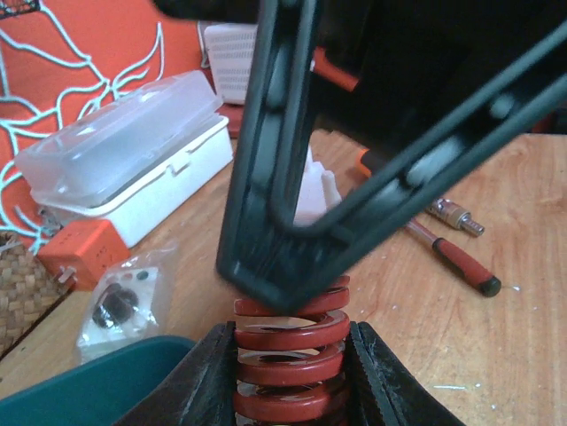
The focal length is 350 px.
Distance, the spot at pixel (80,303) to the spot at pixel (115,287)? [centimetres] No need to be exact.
12 cm
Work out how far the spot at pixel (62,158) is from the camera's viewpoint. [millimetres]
373 mm
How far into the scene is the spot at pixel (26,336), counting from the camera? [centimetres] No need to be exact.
35 cm
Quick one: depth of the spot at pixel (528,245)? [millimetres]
321 mm
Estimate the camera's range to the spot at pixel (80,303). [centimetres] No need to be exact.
38 cm
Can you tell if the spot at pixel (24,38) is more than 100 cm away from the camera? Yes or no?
No
